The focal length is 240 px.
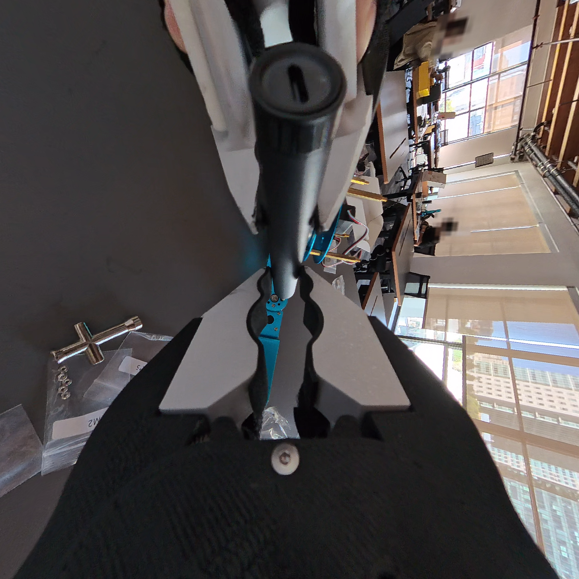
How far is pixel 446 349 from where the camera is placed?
388.2 centimetres

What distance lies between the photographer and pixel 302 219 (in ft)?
0.266

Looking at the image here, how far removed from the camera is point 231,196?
0.242 meters

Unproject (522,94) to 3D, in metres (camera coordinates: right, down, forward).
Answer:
(4.795, -4.008, 4.994)

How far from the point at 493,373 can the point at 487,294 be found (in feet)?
5.163

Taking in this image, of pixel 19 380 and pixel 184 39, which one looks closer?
pixel 184 39

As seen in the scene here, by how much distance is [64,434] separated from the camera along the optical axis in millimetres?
137

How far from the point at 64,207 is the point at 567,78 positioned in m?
7.765

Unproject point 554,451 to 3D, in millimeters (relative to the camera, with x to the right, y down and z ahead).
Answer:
(2785, 1704, 2554)

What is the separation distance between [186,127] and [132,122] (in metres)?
0.044

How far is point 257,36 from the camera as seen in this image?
8.3 cm

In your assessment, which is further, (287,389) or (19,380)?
(287,389)

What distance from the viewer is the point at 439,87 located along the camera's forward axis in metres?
3.208

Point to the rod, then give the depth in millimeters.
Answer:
[288, 175], 61 millimeters

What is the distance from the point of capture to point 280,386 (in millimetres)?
323

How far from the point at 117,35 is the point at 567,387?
15.207 feet

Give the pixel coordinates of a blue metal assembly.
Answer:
(272, 316)

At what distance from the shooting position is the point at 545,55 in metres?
4.615

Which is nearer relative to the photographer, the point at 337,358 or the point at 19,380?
the point at 337,358
